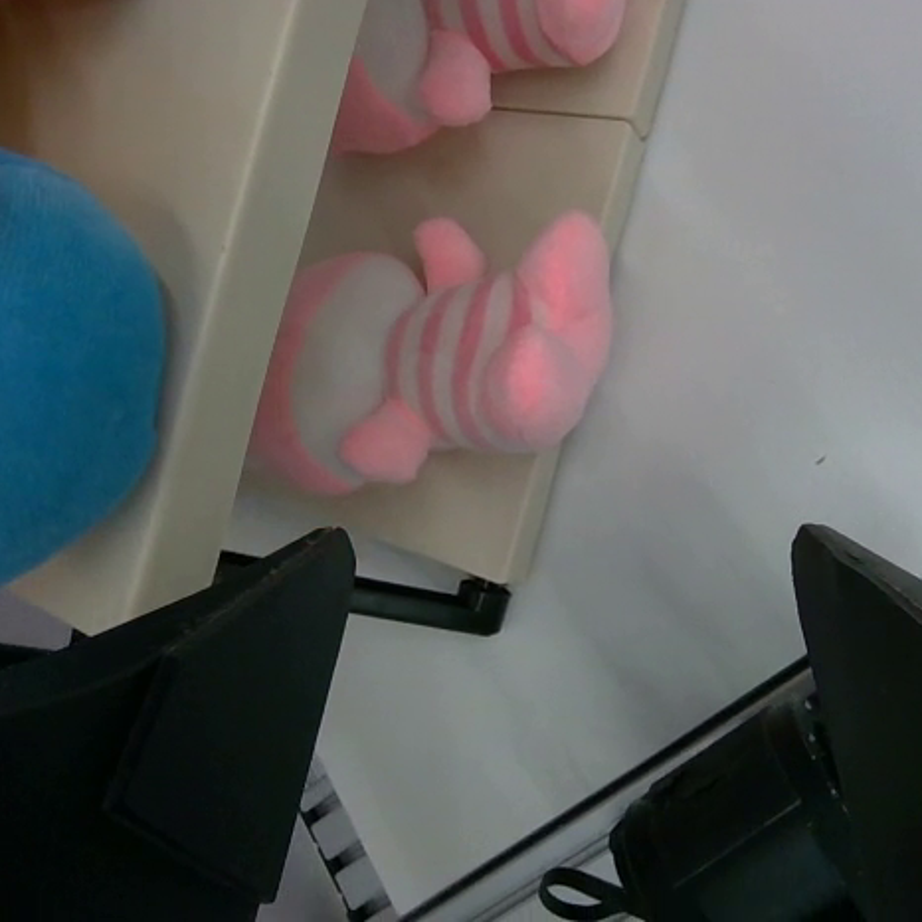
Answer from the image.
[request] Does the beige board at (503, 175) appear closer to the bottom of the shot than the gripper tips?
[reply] no
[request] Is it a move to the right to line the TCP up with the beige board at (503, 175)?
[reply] no
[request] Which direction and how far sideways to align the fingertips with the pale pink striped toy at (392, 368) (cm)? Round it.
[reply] 7 left
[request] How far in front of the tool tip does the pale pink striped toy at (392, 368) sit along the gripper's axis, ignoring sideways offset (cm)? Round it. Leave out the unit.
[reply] 15
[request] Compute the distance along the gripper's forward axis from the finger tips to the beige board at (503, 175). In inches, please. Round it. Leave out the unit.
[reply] 11
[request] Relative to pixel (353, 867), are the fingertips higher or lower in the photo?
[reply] higher
